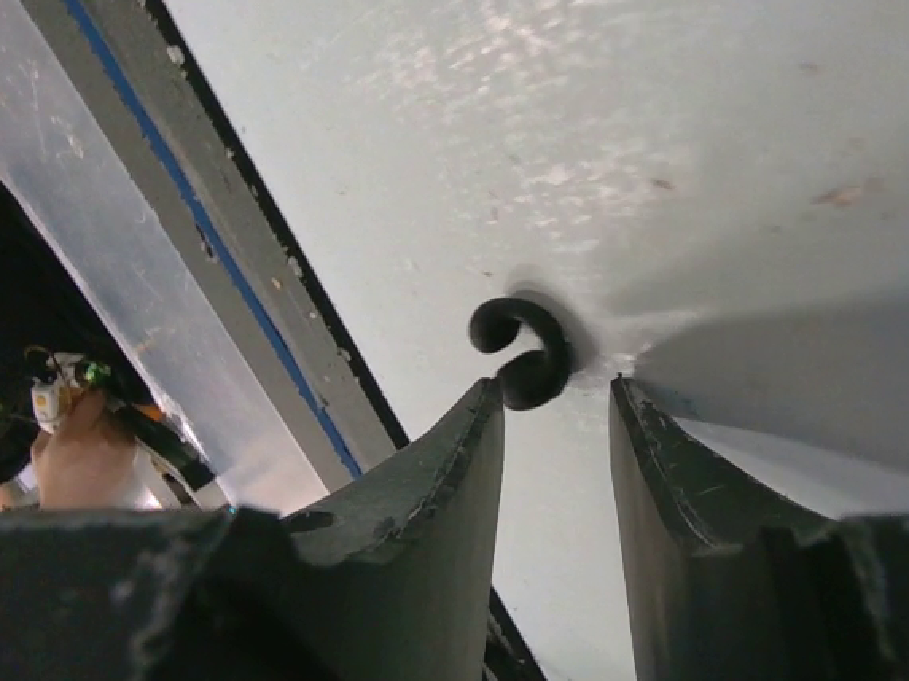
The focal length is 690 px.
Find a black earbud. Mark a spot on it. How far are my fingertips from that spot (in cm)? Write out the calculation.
Where the fingertips would meet: pixel (557, 390), depth ≈ 14.9 cm
Black earbud: pixel (532, 376), depth ≈ 15.9 cm
Ahead = object depth - fingertip depth = 15.9 - 14.9 = 1.0 cm
Right of the fingertips ≈ -0.6 cm
Down from the fingertips ≈ -0.2 cm
Straight-line distance = sqrt(ahead^2 + right^2 + down^2) = sqrt(1.0^2 + (-0.6)^2 + (-0.2)^2) = 1.2 cm
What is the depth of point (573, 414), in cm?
17.0
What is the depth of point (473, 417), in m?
0.113
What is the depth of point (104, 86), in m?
0.270
